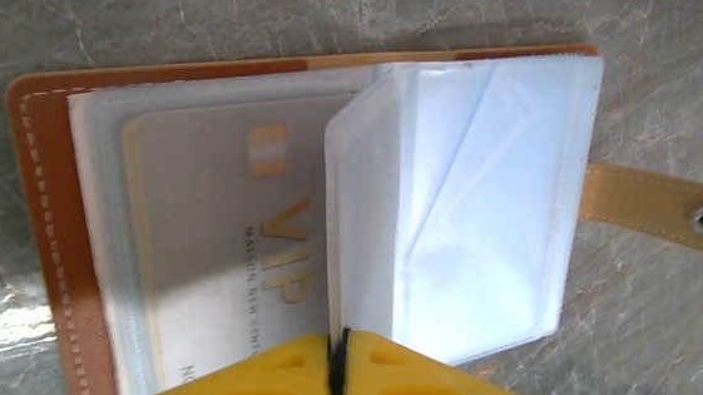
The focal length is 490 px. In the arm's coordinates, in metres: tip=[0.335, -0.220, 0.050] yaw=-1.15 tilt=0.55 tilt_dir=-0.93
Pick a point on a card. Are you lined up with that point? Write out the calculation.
Card: at (217, 236)
Spot straight below the gripper: (278, 290)
Error right in the image: about -0.012 m
Error up in the image: about 0.016 m
Image right, in the arm's axes = (cos(yaw), sin(yaw)) = (cos(-1.15), sin(-1.15)) = (0.408, -0.913)
Image up, in the arm's axes = (-sin(yaw), cos(yaw)) = (0.913, 0.408)
Move = error right * image right + error up * image up = -0.012 * (0.408, -0.913) + 0.016 * (0.913, 0.408) = (0.010, 0.017) m
Target = tip + move = (0.335, -0.220) + (0.010, 0.017) = (0.345, -0.203) m
Distance to move = sqrt(0.010^2 + 0.017^2) = 0.01972 m
Lined up (within 0.02 m)? 0.01972 < 0.02, so yes
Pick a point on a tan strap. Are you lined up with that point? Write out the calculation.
Tan strap: at (662, 212)
Spot straight below the gripper: (278, 290)
Error right in the image: about 0.120 m
Error up in the image: about 0.000 m
Image right, in the arm's axes = (cos(yaw), sin(yaw)) = (cos(-1.15), sin(-1.15)) = (0.408, -0.913)
Image up, in the arm's axes = (-sin(yaw), cos(yaw)) = (0.913, 0.408)
Move = error right * image right + error up * image up = 0.120 * (0.408, -0.913) + 0.000 * (0.913, 0.408) = (0.049, -0.110) m
Target = tip + move = (0.335, -0.220) + (0.049, -0.110) = (0.384, -0.330) m
Distance to move = sqrt(0.049^2 + (-0.110)^2) = 0.120 m
Lined up (within 0.02 m)? 0.120 >= 0.02, so no
